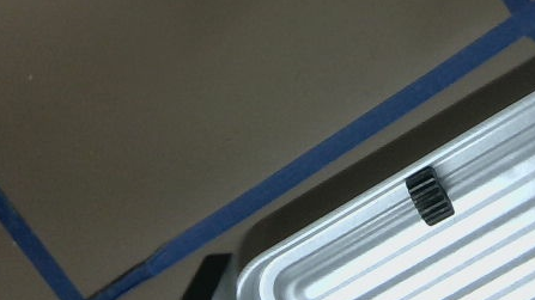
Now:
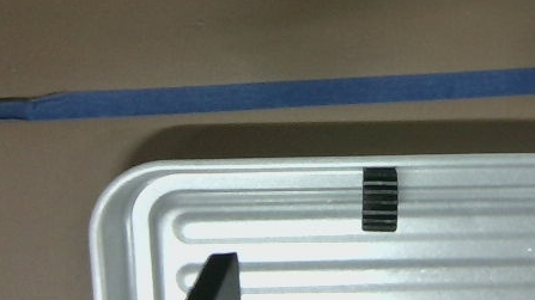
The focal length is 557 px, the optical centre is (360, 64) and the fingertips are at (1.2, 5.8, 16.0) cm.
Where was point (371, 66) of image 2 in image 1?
[368, 100]
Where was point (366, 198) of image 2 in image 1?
[416, 202]
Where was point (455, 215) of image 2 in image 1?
[497, 174]
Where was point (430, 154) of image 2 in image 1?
[450, 140]
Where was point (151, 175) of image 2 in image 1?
[258, 268]
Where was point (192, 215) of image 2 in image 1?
[305, 281]
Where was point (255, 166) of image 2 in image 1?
[327, 221]
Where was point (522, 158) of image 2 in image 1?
[522, 103]
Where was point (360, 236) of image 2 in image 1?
[435, 229]
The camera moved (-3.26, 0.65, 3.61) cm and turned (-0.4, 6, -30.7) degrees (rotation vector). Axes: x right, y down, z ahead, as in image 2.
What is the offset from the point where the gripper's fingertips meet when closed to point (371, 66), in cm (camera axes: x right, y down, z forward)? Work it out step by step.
Same point in image 1: (368, 100)
Lens distortion: small
Without the rotation = (368, 100) rotated by (0.4, -6, 30.7) degrees = (294, 80)
Parallax in x = 294 - 371 = -77 px
Pixels from centre = 294 - 360 = -66 px
Depth = (focal length × move right - pixels from centre × move ahead) / parallax = (557 × (-3.26) - (-66) × 3.61) / (-77) = (-1815.82 - (-238.26)) / (-77) = -1577.56 / (-77) = 20.5 cm
Right of the camera = (x - centre x) × depth / focal length = (371 - 360) × 20.5 / 557 = 0.4 cm
Down from the camera = (y - centre y) × depth / focal length = (66 - 64) × 20.5 / 557 = 0.1 cm
From the fingertips = (right, down, depth) - fingertips = (0.4, 0.1, 20.5) - (1.2, 5.8, 16.0) = (-0.8, -5.7, 4.5) cm
Would closing now pinch that exact spot? no
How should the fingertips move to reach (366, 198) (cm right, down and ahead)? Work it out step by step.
Same point in image 1: (416, 202)
Lens distortion: small
Without the rotation = (416, 202) rotated by (0.4, -6, 30.7) degrees = (283, 192)
Parallax in x = 283 - 366 = -83 px
Pixels from centre = 283 - 360 = -77 px
Depth = (focal length × move right - pixels from centre × move ahead) / parallax = (557 × (-3.26) - (-77) × 3.61) / (-83) = (-1815.82 - (-277.97)) / (-83) = -1537.85 / (-83) = 18.5 cm
Right of the camera = (x - centre x) × depth / focal length = (366 - 360) × 18.5 / 557 = 0.2 cm
Down from the camera = (y - centre y) × depth / focal length = (198 - 64) × 18.5 / 557 = 4.5 cm
From the fingertips = (right, down, depth) - fingertips = (0.2, 4.5, 18.5) - (1.2, 5.8, 16.0) = (-1.0, -1.3, 2.5) cm
Would closing now pinch that exact spot? no
